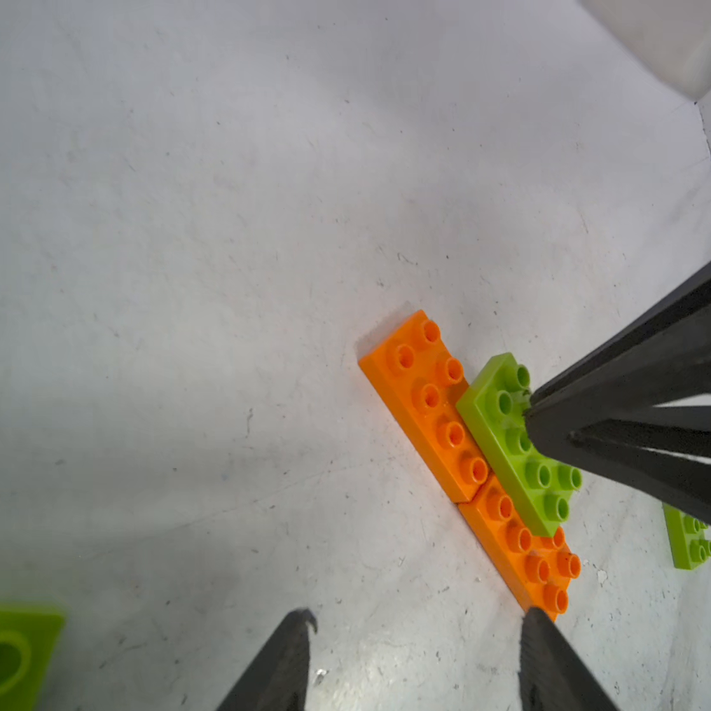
How far ahead, along the approach direction, is the lime-green lego brick at (540, 481) from the gripper fingers?
(A) 0.227 m (B) 0.124 m (C) 0.067 m
Answer: (C)
does the green brick at (693, 549) fall within 0.4 m of gripper tips
(A) Yes (B) No
Answer: (A)
In the left-right direction, how far is the lime-green lego brick at (540, 481) from the fingers?
(A) right by 0.056 m (B) left by 0.056 m
Answer: (A)
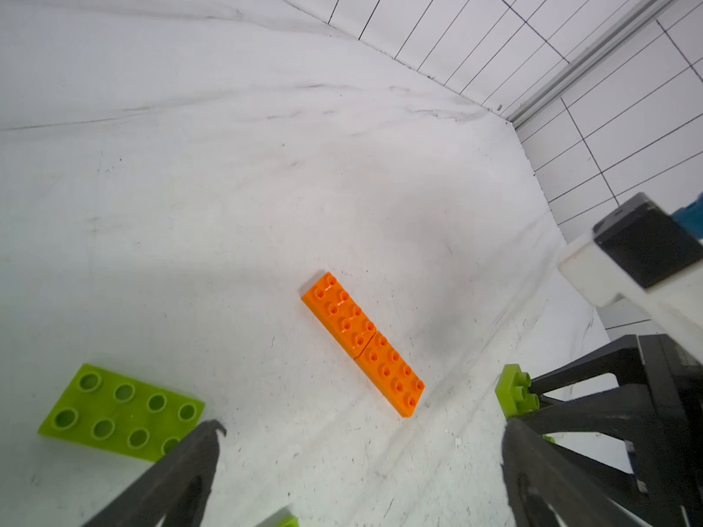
How far ahead, along the approach direction, is the lime-green lego brick at (101, 396) from the gripper fingers?
(A) 0.082 m (B) 0.041 m
Answer: (B)
In the left-right direction, how far is the lime-green lego brick at (101, 396) from the fingers?
(A) left by 0.121 m (B) right by 0.121 m
Answer: (A)
